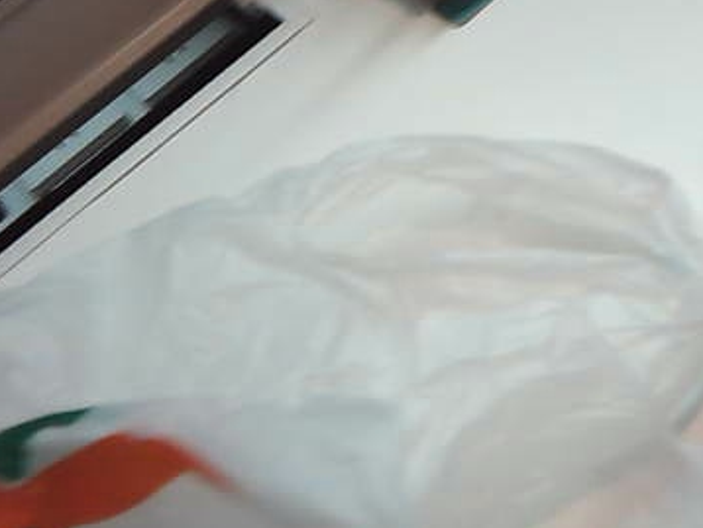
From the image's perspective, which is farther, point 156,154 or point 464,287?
point 156,154

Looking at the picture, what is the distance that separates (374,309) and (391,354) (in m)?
0.022

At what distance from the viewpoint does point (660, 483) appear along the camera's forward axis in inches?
9.91

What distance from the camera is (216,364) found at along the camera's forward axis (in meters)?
0.332

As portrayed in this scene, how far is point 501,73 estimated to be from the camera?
1.239 feet

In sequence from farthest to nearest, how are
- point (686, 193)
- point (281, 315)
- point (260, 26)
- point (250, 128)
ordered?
1. point (260, 26)
2. point (250, 128)
3. point (281, 315)
4. point (686, 193)

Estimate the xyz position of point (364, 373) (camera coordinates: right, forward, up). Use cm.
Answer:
(0.4, 29.9, -3.6)

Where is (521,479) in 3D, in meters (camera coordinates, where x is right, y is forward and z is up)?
(0.050, 0.261, -0.063)

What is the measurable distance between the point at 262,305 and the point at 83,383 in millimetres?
74

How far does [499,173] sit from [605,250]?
0.055 metres

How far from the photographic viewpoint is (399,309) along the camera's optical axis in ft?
1.023

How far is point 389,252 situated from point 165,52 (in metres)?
0.236

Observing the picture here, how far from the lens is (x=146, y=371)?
1.131 ft

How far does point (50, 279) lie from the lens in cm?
41.1

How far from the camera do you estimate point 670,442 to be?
0.256 metres

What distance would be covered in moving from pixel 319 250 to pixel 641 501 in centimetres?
15.1

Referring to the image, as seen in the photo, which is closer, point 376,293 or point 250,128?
point 376,293

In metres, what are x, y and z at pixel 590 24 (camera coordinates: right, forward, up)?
(0.102, 0.371, 0.104)

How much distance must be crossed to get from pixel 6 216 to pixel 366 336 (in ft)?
0.823

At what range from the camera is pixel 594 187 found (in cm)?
31.2

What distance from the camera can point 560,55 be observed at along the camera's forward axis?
368mm

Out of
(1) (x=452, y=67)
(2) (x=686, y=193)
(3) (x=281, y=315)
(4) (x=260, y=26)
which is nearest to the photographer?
(2) (x=686, y=193)

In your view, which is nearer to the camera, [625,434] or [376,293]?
[625,434]
